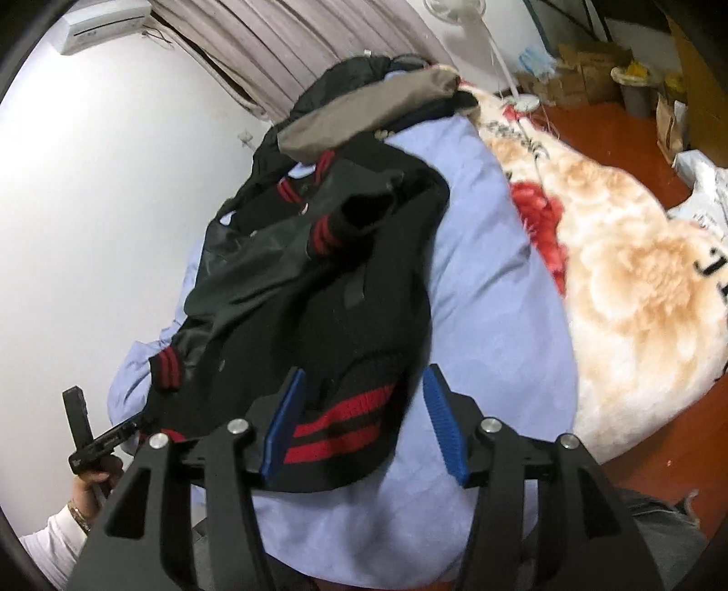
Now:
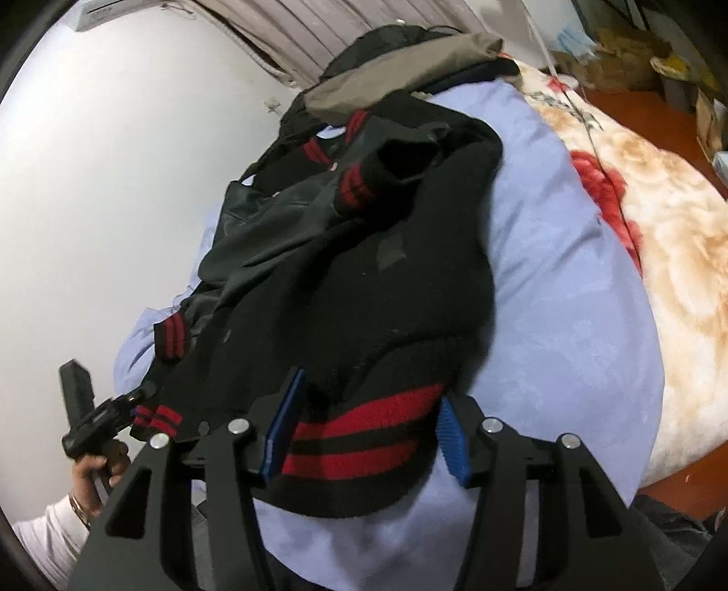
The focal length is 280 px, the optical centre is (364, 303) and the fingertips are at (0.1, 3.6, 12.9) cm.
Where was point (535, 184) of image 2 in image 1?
[470, 227]
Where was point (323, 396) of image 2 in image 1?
[309, 404]
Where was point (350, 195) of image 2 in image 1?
[320, 243]
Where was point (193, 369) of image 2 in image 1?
[191, 396]
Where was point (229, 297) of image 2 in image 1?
[220, 331]
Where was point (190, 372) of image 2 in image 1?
[189, 399]
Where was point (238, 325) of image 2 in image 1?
[231, 355]
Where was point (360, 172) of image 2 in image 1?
[328, 225]
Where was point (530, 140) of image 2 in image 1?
[474, 182]
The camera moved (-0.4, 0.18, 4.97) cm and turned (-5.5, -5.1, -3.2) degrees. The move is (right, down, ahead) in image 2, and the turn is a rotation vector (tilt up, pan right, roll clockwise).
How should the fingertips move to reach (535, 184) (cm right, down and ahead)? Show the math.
Same point in image 1: (470, 227)
Lens distortion: too large to triangulate
Estimated depth: about 14.8 cm
Right of the camera: about 11.4 cm
Down from the camera: about -7.9 cm
From the fingertips = (right, down, depth) - fingertips = (11.4, -7.9, 14.8) - (0.1, 3.6, 12.9) = (11.3, -11.5, 1.9) cm
Between the fingers? no
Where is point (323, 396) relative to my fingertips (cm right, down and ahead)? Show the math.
Same point in image 1: (309, 404)
Lens distortion: too large to triangulate
Estimated depth: about 12.7 cm
Right of the camera: about -2.0 cm
Down from the camera: about 4.4 cm
From the fingertips = (right, down, depth) - fingertips = (-2.0, 4.4, 12.7) - (0.1, 3.6, 12.9) = (-2.1, 0.8, -0.2) cm
Between the fingers? maybe
